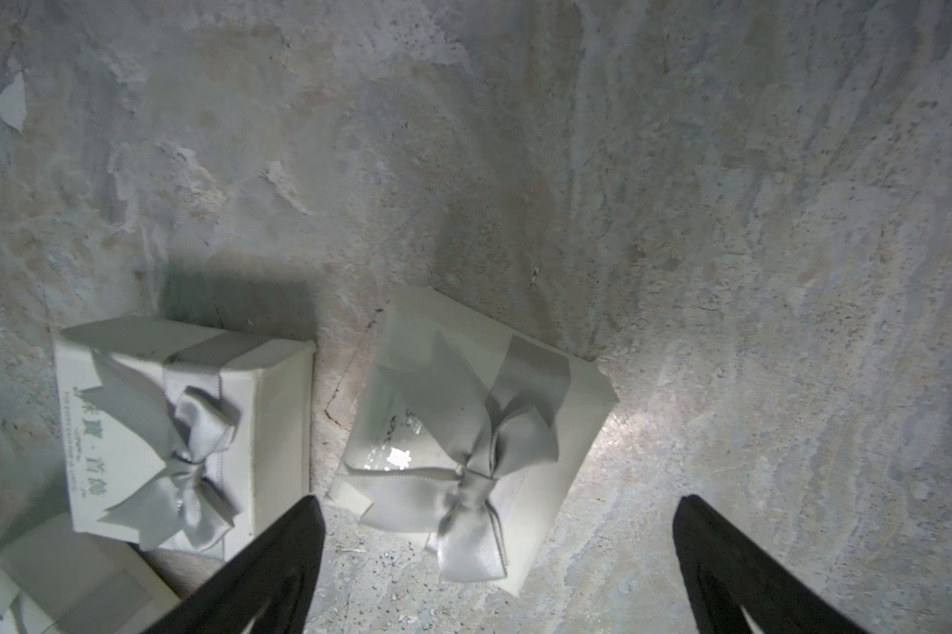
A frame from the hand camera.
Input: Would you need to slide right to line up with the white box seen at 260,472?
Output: No.
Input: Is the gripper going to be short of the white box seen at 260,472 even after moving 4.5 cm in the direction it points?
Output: No.
